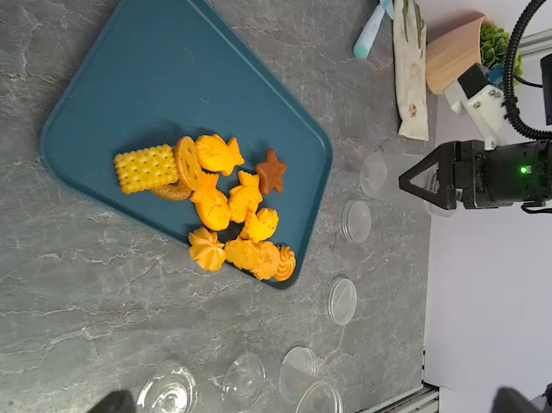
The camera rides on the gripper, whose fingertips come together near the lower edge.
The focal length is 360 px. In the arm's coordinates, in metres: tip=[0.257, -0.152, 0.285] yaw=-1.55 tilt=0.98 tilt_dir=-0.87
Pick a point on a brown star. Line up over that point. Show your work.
Brown star: at (269, 168)
Spot straight below the gripper: (36, 301)
Error right in the image ≈ 0.209 m
Error up in the image ≈ 0.121 m
Image right, in the arm's axes = (cos(yaw), sin(yaw)) = (cos(-1.55), sin(-1.55)) = (0.021, -1.000)
Image up, in the arm's axes = (-sin(yaw), cos(yaw)) = (1.000, 0.021)
Move = error right * image right + error up * image up = 0.209 * (0.021, -1.000) + 0.121 * (1.000, 0.021) = (0.125, -0.206) m
Goal = tip + move = (0.257, -0.152) + (0.125, -0.206) = (0.382, -0.358) m
Distance to move = sqrt(0.125^2 + (-0.206)^2) = 0.241 m
Lined up to begin with (within 0.02 m)? 0.241 >= 0.02, so no
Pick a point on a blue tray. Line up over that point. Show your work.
Blue tray: at (170, 78)
Spot straight below the gripper: (36, 301)
Error right in the image ≈ 0.094 m
Error up in the image ≈ 0.189 m
Image right, in the arm's axes = (cos(yaw), sin(yaw)) = (cos(-1.55), sin(-1.55)) = (0.021, -1.000)
Image up, in the arm's axes = (-sin(yaw), cos(yaw)) = (1.000, 0.021)
Move = error right * image right + error up * image up = 0.094 * (0.021, -1.000) + 0.189 * (1.000, 0.021) = (0.191, -0.090) m
Goal = tip + move = (0.257, -0.152) + (0.191, -0.090) = (0.448, -0.242) m
Distance to move = sqrt(0.191^2 + (-0.090)^2) = 0.211 m
Lined up to begin with (within 0.02 m)? 0.211 >= 0.02, so no
